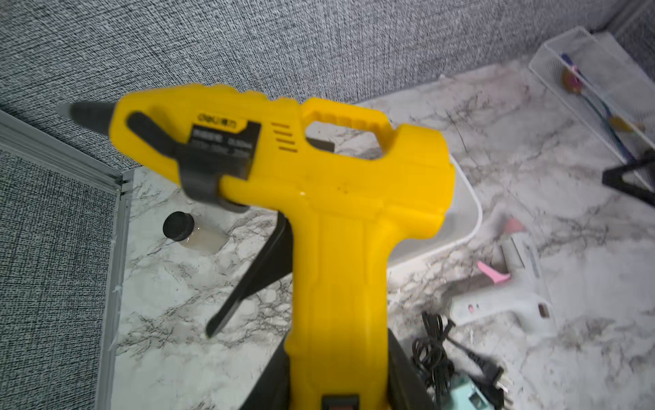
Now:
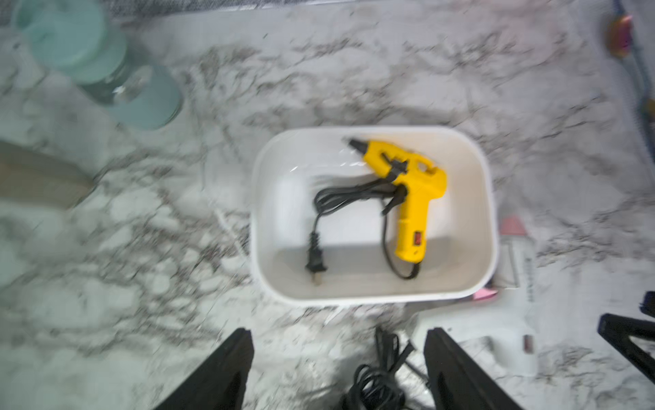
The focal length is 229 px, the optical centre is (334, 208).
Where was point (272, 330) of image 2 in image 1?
hidden
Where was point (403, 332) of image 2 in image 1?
[444, 315]
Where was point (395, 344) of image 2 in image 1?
[438, 322]
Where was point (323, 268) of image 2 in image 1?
hidden
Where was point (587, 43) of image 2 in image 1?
[548, 88]
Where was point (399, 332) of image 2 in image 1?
[441, 315]
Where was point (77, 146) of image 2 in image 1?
[216, 215]
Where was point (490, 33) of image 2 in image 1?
[470, 98]
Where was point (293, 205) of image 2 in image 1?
hidden
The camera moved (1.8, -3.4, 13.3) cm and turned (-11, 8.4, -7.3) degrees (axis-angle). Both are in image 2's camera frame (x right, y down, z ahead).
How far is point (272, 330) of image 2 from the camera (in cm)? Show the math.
In image 1: hidden, so can't triangulate
Estimated depth ≈ 26.1 cm
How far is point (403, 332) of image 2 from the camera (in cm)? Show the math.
In image 1: (444, 315)
Lens distortion: small, but non-square pixels can throw off triangulation
Estimated depth ≈ 26.9 cm
